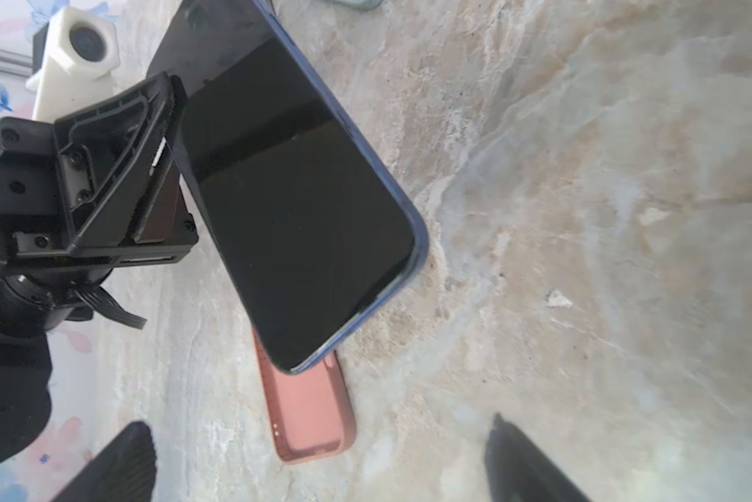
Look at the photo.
[request] How much space is there between your fingertips and the pink phone case seen at (308, 399)? Answer in a sentence.
[reply] I'd put it at 0.194 metres.
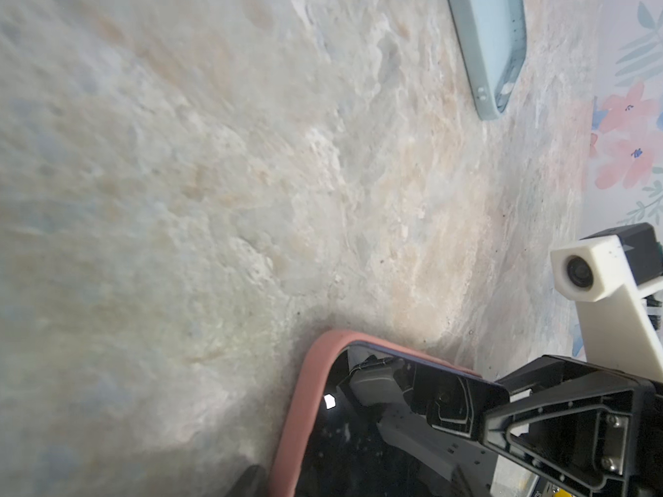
[request] How much space is there between your fingertips and the pink phone case seen at (333, 342)? Answer in a sentence.
[reply] I'd put it at 0.039 metres.
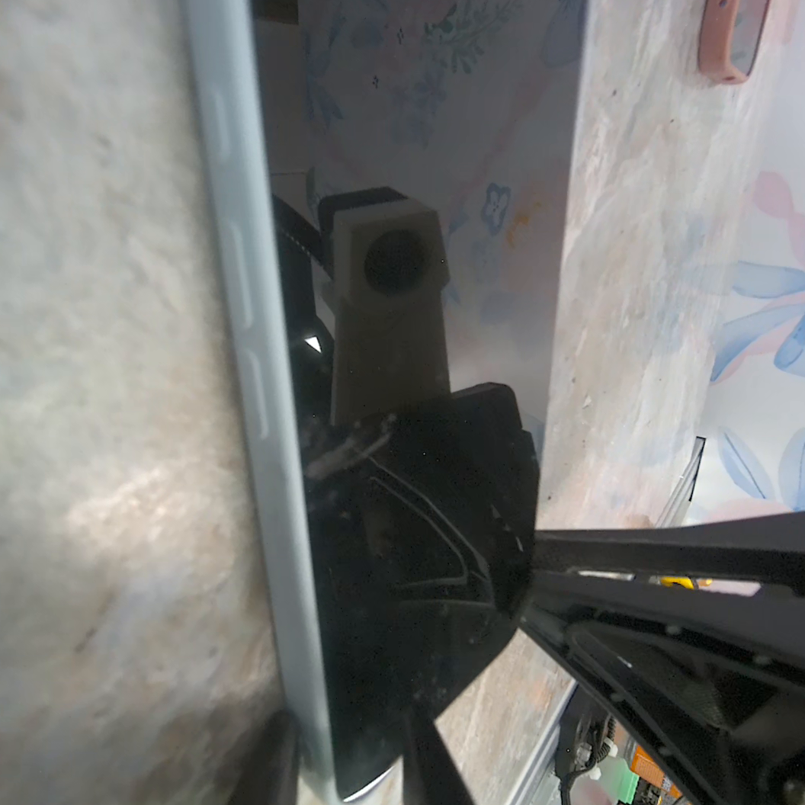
[request] How much space is there between your fingertips and the phone seen at (725, 38)? Answer in a sentence.
[reply] I'd put it at 0.261 metres.
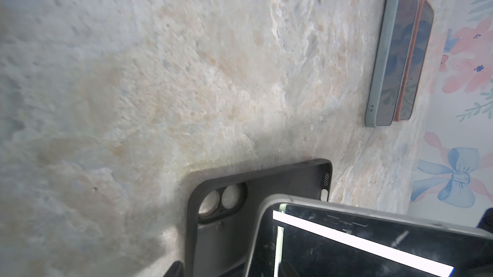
[request] How much space is there between your fingertips and the phone seen at (381, 265)? Answer in a sentence.
[reply] I'd put it at 0.092 metres.
